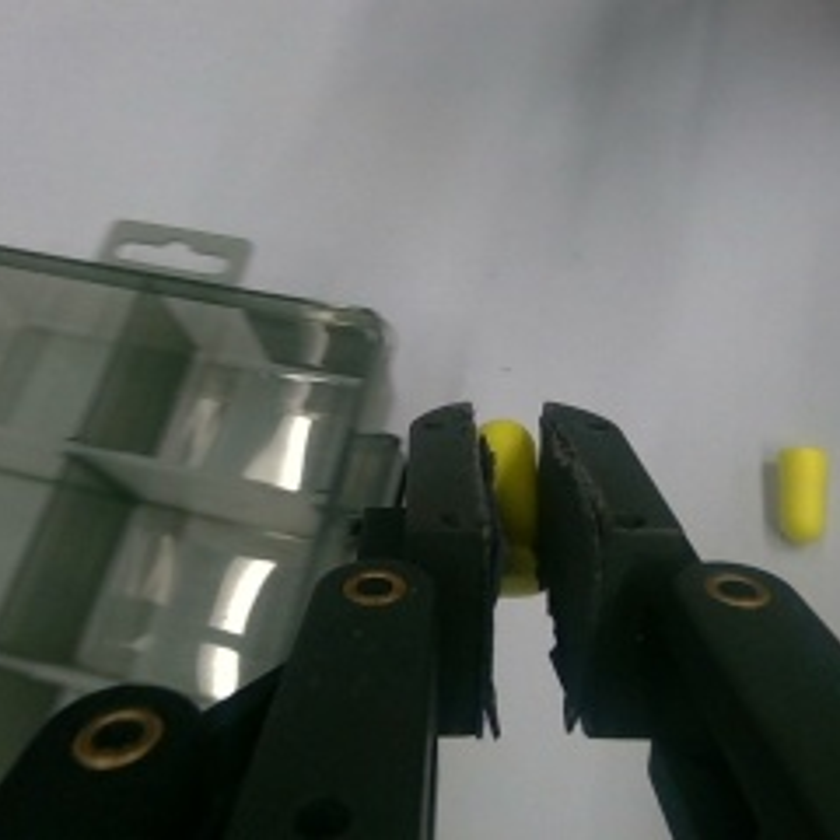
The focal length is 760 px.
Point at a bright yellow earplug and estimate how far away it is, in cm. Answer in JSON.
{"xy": [803, 460], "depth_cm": 20.0}
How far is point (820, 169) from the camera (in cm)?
25.1
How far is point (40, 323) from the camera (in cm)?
23.0
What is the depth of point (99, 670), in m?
0.196
